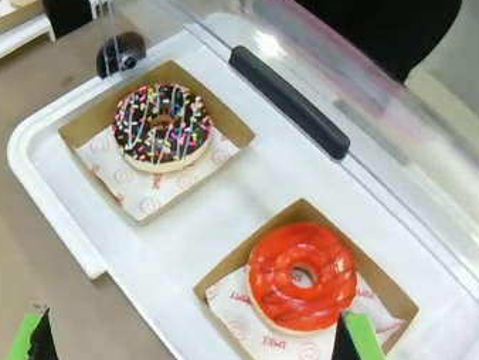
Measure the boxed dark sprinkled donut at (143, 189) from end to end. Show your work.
Actual size ≈ 14.0 cm
Edge pixels: (98, 180), (214, 95)
Size in the image = √((214 − 98)² + (180 − 95)²) = 144 px
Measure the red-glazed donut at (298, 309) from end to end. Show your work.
Actual size ≈ 9.0 cm
Edge pixels: (302, 223), (302, 332)
Size in the image = 332 − 223 = 109 px
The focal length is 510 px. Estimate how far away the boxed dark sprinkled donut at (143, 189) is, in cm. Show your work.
Distance = focal length × actual size ÷ size in the image = 510 × 14.0 ÷ 144 = 49.6 cm
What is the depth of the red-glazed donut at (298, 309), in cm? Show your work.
Distance = focal length × actual size ÷ size in the image = 510 × 9.0 ÷ 109 = 42.1 cm
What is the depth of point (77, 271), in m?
0.447
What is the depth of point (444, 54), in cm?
179.8
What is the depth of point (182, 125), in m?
0.476
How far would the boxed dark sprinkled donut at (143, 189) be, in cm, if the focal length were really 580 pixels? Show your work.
Distance = focal length × actual size ÷ size in the image = 580 × 14.0 ÷ 144 = 56.4 cm
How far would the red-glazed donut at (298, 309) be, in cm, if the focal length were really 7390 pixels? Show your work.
Distance = focal length × actual size ÷ size in the image = 7390 × 9.0 ÷ 109 = 610.2 cm
